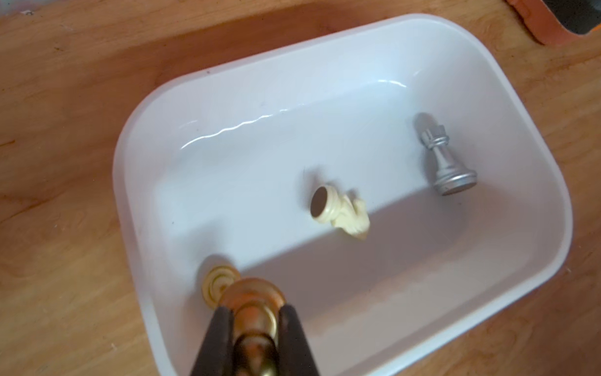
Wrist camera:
Of the surface at x=591, y=345 and the surface at x=308, y=274, the one sitting further away is the surface at x=591, y=345.
Of the surface at x=5, y=141 and the surface at x=265, y=335, the one sitting further away is the surface at x=5, y=141.
Of the surface at x=597, y=277 and the surface at x=6, y=289, the one sitting further away is the surface at x=597, y=277.
